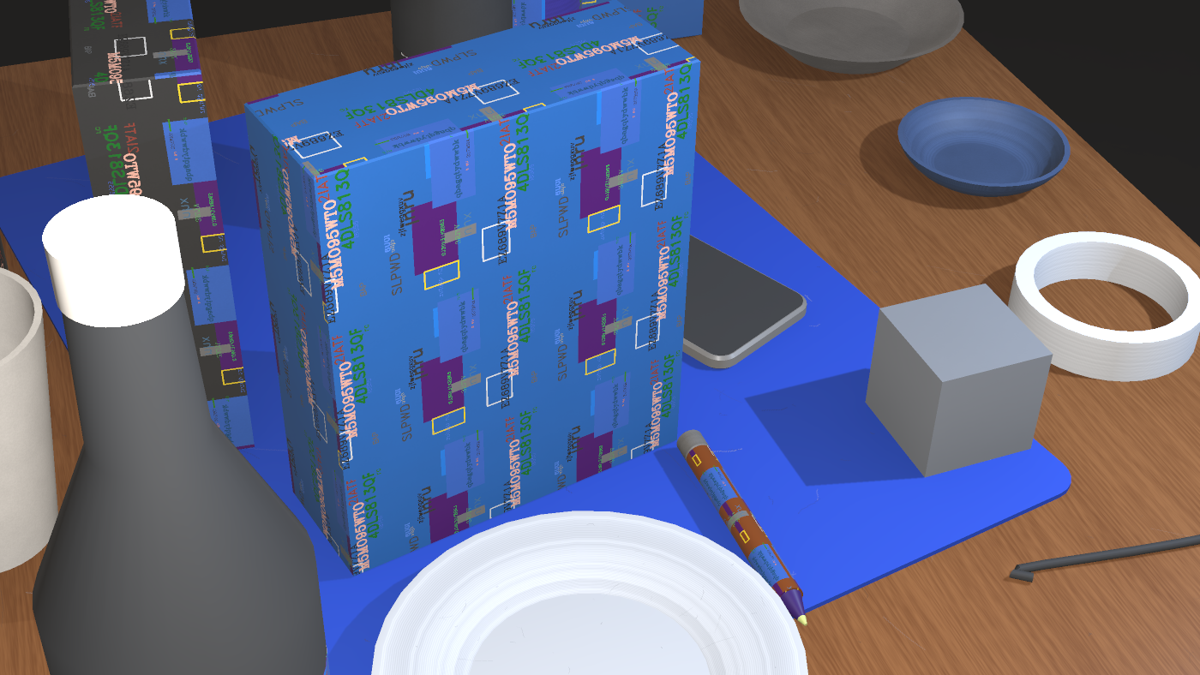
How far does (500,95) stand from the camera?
64.3cm

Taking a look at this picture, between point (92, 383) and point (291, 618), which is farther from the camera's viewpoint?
point (291, 618)

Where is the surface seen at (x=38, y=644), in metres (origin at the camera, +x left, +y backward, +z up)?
(0.227, -0.690, -0.124)

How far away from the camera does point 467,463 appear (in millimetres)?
720

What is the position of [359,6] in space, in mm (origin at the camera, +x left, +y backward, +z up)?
(366, -2601, 505)

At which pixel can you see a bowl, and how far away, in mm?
(983,146), 998 mm

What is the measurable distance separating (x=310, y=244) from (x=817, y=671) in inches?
10.39

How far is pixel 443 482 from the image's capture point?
718 mm

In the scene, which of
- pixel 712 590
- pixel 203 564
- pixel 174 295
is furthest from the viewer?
pixel 712 590

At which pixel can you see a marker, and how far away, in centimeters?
(741, 522), 73.2 centimeters

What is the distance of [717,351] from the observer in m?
0.830

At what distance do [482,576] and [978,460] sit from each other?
9.40 inches

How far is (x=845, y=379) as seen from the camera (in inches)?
32.63

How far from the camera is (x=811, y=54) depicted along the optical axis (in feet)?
3.407

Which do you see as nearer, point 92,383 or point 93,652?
point 92,383

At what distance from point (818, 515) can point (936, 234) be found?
9.46 inches

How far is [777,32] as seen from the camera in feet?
3.594

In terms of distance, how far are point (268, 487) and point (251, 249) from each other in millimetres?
459

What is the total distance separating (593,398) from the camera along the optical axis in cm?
74.2
